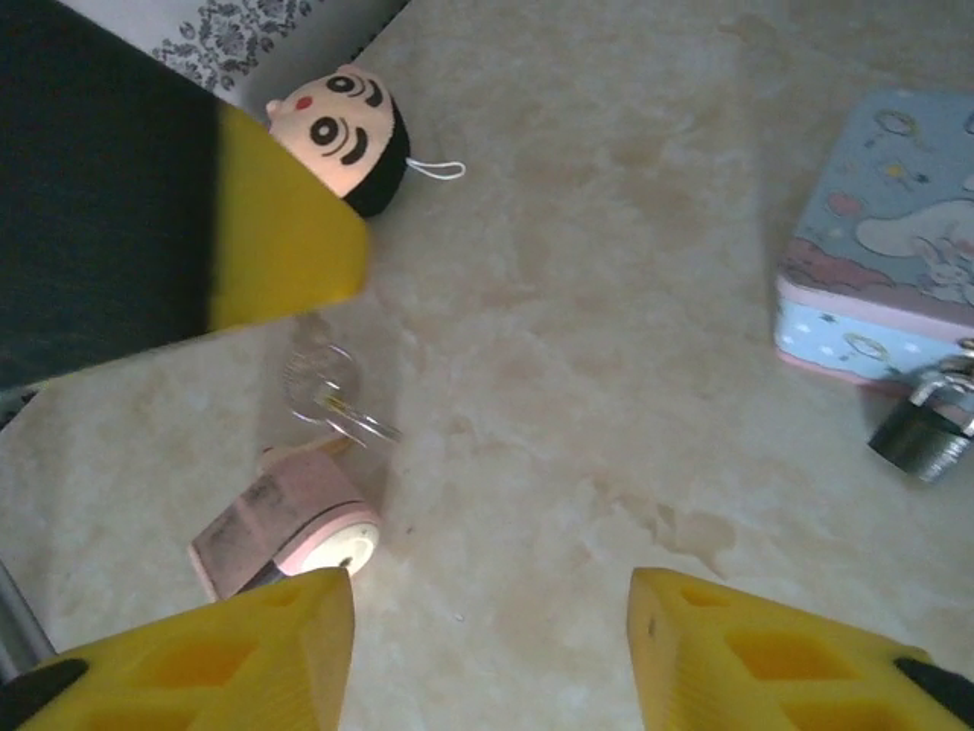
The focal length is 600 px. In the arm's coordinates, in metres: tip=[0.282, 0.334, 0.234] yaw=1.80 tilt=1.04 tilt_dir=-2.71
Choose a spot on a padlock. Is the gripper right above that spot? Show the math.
Padlock: pixel (918, 440)
Going straight down, the gripper lands at: (647, 692)
Gap right in the picture ≈ 0.137 m
Gap up in the picture ≈ 0.094 m
Picture right, in the arm's axes = (cos(yaw), sin(yaw)) = (cos(1.80), sin(1.80)) = (-0.227, 0.974)
Picture up, in the arm's axes = (-sin(yaw), cos(yaw)) = (-0.974, -0.227)
Move = gap right * picture right + gap up * picture up = 0.137 * (-0.227, 0.974) + 0.094 * (-0.974, -0.227) = (-0.123, 0.112) m
Target = tip + move = (0.282, 0.334) + (-0.123, 0.112) = (0.159, 0.446) m
Distance to move = sqrt((-0.123)^2 + 0.112^2) = 0.166 m
Lined up (within 0.02 m)? 0.166 >= 0.02, so no
